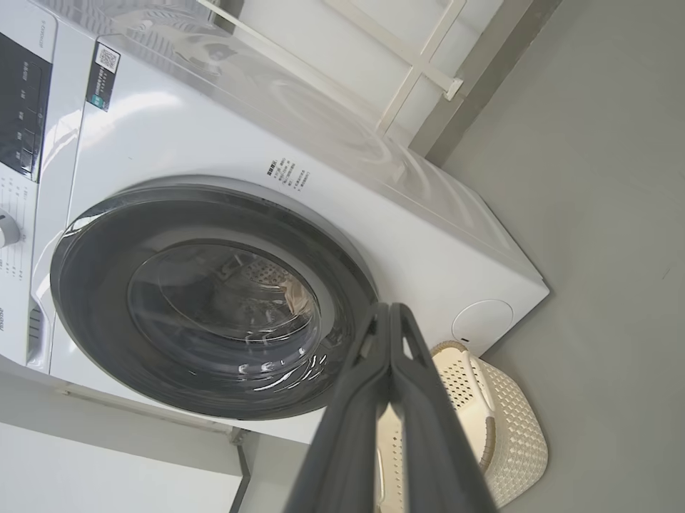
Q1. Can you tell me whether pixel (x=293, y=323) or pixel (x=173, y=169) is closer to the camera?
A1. Pixel (x=173, y=169).

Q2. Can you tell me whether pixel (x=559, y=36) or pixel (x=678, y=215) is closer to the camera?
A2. Pixel (x=678, y=215).

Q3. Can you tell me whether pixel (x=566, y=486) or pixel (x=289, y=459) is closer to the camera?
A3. Pixel (x=566, y=486).

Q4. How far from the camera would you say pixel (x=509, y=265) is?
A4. 497 mm.

